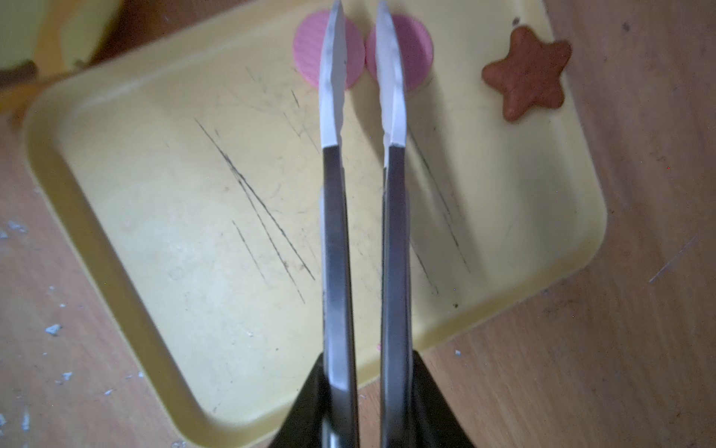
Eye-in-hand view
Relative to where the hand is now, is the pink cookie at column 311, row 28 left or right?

left

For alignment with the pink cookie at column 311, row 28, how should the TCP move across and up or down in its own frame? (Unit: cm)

3.2 left, 11.7 up

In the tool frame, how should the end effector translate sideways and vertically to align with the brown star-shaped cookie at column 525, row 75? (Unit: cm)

10.0 right, 9.4 up

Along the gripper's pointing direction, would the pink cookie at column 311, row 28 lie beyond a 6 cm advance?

yes

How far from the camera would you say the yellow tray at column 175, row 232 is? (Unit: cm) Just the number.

15.3

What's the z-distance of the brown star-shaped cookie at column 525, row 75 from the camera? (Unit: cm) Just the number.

15.6

